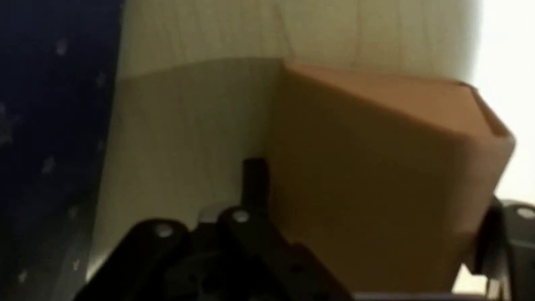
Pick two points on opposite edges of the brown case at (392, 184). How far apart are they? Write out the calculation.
True size ≈ 6.1 cm
Endpoints: (270, 170), (491, 196)
Apparent size = √((491 − 270)² + (196 − 170)²) = 223 px
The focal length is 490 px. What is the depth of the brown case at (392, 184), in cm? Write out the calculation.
Depth = focal length × true size ÷ apparent size = 490 × 6.1 ÷ 223 = 13.4 cm
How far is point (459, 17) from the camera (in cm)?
16.2
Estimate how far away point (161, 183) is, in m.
0.174
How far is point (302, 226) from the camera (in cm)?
14.3
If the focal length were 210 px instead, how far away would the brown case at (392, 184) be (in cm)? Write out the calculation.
Depth = focal length × true size ÷ apparent size = 210 × 6.1 ÷ 223 = 5.7 cm
